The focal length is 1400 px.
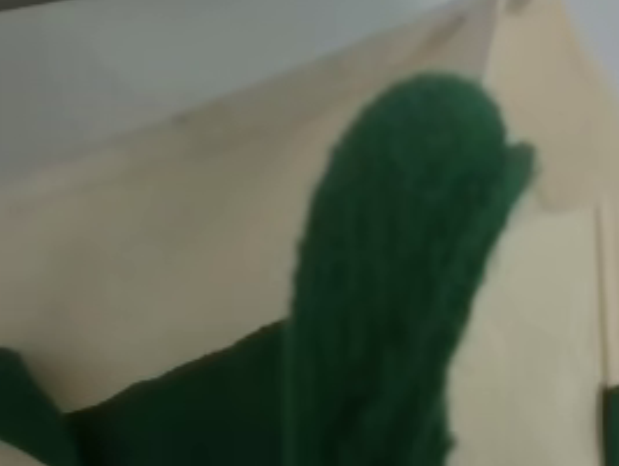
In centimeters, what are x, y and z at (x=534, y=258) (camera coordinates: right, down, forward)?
(7.7, 0.9, 48.0)

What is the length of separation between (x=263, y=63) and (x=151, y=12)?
45 millimetres

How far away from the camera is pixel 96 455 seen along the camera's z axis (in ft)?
1.45

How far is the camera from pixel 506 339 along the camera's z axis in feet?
1.54

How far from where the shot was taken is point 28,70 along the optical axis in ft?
1.70

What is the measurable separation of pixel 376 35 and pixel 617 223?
0.355ft

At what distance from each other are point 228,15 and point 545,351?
0.17m

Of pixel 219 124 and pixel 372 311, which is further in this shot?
pixel 219 124

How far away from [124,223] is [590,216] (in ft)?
0.53

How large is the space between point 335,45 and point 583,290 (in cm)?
13.4

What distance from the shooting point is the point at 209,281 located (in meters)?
0.46

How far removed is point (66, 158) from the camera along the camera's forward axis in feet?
1.62

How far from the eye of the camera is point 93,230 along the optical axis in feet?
1.57

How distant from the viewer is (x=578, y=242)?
486 mm

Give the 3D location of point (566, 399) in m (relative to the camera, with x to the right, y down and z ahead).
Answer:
(0.087, 0.056, 0.469)

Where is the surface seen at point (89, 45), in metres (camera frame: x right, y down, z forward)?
(-0.080, -0.068, 0.522)

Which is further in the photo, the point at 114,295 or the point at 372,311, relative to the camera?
the point at 114,295

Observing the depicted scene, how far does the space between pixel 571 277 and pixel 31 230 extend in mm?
185

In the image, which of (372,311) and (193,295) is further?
(193,295)

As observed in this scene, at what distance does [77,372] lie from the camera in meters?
0.46

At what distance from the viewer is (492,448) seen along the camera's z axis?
460 millimetres
